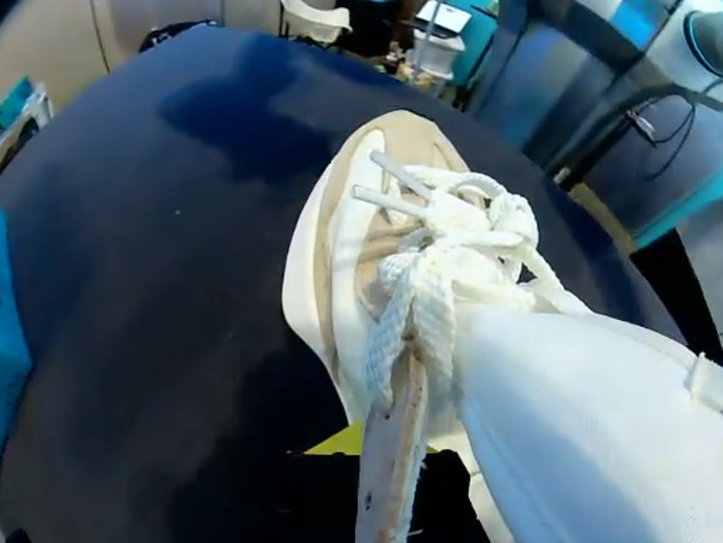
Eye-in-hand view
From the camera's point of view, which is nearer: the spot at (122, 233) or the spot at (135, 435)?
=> the spot at (135, 435)
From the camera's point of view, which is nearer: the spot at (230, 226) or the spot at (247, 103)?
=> the spot at (230, 226)
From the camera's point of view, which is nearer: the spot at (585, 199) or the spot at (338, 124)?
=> the spot at (338, 124)
